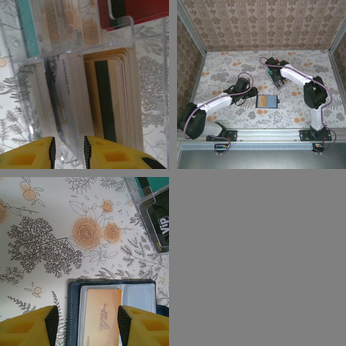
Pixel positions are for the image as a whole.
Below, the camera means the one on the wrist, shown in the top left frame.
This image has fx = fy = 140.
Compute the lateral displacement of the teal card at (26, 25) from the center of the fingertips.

Left: 4.6 cm

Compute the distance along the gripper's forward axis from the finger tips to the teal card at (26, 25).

9.8 cm

